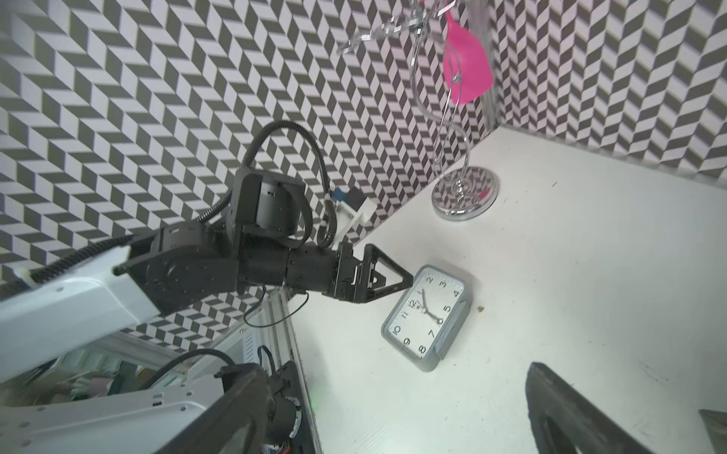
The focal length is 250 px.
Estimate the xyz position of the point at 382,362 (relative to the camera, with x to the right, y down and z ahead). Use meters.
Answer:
(0.017, 0.203, 0.423)

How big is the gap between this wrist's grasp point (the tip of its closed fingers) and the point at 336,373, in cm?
40.0

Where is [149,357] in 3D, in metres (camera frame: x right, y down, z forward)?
(-0.488, 0.256, 0.555)

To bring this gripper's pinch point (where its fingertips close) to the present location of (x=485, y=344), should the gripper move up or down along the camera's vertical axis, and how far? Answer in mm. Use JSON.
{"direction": "down", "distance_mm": 103}

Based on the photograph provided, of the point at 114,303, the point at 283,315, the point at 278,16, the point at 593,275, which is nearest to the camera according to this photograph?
the point at 114,303

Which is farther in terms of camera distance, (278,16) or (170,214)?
(170,214)

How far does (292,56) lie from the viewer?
1.524ft

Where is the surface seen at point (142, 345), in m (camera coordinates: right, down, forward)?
(-0.500, 0.229, 0.550)

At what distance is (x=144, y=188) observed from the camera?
1.503 feet

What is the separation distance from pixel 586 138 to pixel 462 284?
15.79 inches

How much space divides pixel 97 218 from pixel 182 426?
380mm

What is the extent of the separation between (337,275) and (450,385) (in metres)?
0.22

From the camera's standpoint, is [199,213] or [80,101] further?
[199,213]

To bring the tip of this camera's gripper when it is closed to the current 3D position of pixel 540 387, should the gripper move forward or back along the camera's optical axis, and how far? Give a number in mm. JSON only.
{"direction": "back", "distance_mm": 20}

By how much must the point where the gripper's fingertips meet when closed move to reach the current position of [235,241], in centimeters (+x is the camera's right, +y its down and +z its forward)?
(-13.7, -4.2, 15.8)

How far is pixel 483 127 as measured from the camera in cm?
70.6

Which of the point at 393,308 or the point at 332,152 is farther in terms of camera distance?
the point at 332,152

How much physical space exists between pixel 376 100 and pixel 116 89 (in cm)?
45.0

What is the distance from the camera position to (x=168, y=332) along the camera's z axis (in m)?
0.57

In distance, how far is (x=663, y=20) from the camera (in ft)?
1.13

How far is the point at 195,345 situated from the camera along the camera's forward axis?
0.62 metres

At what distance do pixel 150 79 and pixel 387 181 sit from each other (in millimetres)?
502

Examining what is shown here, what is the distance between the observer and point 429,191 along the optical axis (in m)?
0.65

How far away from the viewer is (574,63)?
46.4cm

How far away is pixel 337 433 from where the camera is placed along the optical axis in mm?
387

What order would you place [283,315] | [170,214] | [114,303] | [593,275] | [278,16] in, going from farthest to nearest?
1. [283,315]
2. [170,214]
3. [278,16]
4. [593,275]
5. [114,303]

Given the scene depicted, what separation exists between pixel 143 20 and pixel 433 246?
57.4cm
